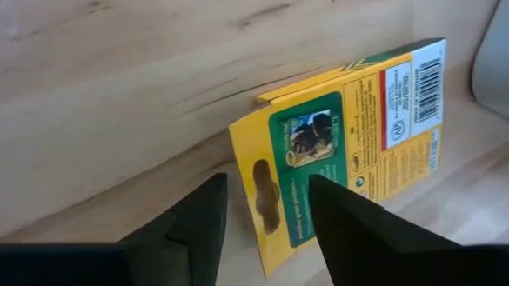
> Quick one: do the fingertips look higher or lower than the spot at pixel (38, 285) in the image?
Higher
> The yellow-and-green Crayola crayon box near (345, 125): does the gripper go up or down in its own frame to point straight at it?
Up
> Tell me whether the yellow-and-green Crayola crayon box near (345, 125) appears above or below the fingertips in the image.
Above
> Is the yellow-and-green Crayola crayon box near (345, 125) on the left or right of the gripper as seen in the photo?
Right
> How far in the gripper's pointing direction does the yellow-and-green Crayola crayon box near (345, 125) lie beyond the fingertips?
0.4 inches
